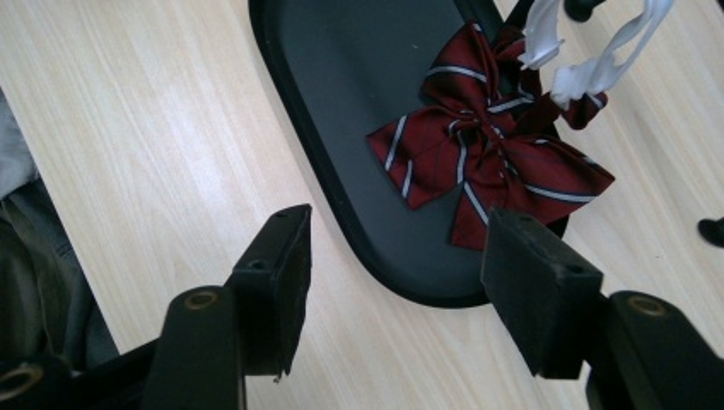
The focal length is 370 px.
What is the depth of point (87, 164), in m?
0.281
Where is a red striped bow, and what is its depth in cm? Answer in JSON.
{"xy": [461, 142], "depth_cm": 25.6}
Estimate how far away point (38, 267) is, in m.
0.375
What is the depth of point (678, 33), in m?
0.267
